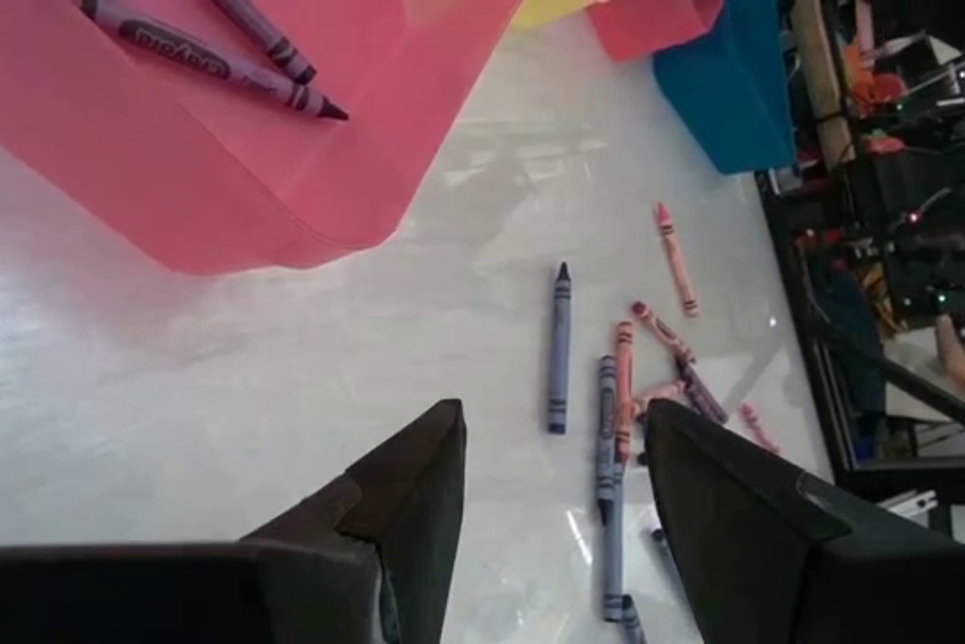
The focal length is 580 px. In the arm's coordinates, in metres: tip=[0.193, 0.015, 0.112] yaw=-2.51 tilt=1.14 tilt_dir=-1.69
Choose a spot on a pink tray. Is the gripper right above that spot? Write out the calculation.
Pink tray: pixel (240, 186)
Where the gripper would land: (236, 470)
Error right in the image ~ -0.048 m
Error up in the image ~ 0.043 m
Image right, in the arm's axes = (cos(yaw), sin(yaw)) = (cos(-2.51), sin(-2.51)) = (-0.807, -0.590)
Image up, in the arm's axes = (-sin(yaw), cos(yaw)) = (0.590, -0.807)
Move = error right * image right + error up * image up = -0.048 * (-0.807, -0.590) + 0.043 * (0.590, -0.807) = (0.064, -0.006) m
New position = tip + move = (0.193, 0.015) + (0.064, -0.006) = (0.257, 0.009) m
Length of the move = sqrt(0.064**2 + (-0.006)**2) = 0.064 m
Lined up (within 0.02 m)? 0.064 >= 0.02, so no
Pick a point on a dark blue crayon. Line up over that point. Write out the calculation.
Dark blue crayon: pixel (562, 292)
Where the gripper would land: (236, 470)
Error right in the image ~ 0.156 m
Error up in the image ~ 0.110 m
Image right, in the arm's axes = (cos(yaw), sin(yaw)) = (cos(-2.51), sin(-2.51)) = (-0.807, -0.590)
Image up, in the arm's axes = (-sin(yaw), cos(yaw)) = (0.590, -0.807)
Move = error right * image right + error up * image up = 0.156 * (-0.807, -0.590) + 0.110 * (0.590, -0.807) = (-0.061, -0.181) m
New position = tip + move = (0.193, 0.015) + (-0.061, -0.181) = (0.132, -0.166) m
Length of the move = sqrt((-0.061)**2 + (-0.181)**2) = 0.191 m
Lined up before the move (within 0.02 m)? 0.191 >= 0.02, so no
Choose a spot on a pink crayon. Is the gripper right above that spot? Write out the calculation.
Pink crayon: pixel (665, 224)
Where the gripper would land: (236, 470)
Error right in the image ~ 0.309 m
Error up in the image ~ 0.226 m
Image right, in the arm's axes = (cos(yaw), sin(yaw)) = (cos(-2.51), sin(-2.51)) = (-0.807, -0.590)
Image up, in the arm's axes = (-sin(yaw), cos(yaw)) = (0.590, -0.807)
Move = error right * image right + error up * image up = 0.309 * (-0.807, -0.590) + 0.226 * (0.590, -0.807) = (-0.116, -0.365) m
New position = tip + move = (0.193, 0.015) + (-0.116, -0.365) = (0.077, -0.350) m
Length of the move = sqrt((-0.116)**2 + (-0.365)**2) = 0.383 m
Lined up (within 0.02 m)? 0.383 >= 0.02, so no
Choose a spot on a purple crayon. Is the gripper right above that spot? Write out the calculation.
Purple crayon: pixel (136, 27)
Where the gripper would land: (236, 470)
Error right in the image ~ -0.058 m
Error up in the image ~ 0.107 m
Image right, in the arm's axes = (cos(yaw), sin(yaw)) = (cos(-2.51), sin(-2.51)) = (-0.807, -0.590)
Image up, in the arm's axes = (-sin(yaw), cos(yaw)) = (0.590, -0.807)
Move = error right * image right + error up * image up = -0.058 * (-0.807, -0.590) + 0.107 * (0.590, -0.807) = (0.110, -0.052) m
New position = tip + move = (0.193, 0.015) + (0.110, -0.052) = (0.303, -0.037) m
Length of the move = sqrt(0.110**2 + (-0.052)**2) = 0.122 m
Lined up (within 0.02 m)? 0.122 >= 0.02, so no
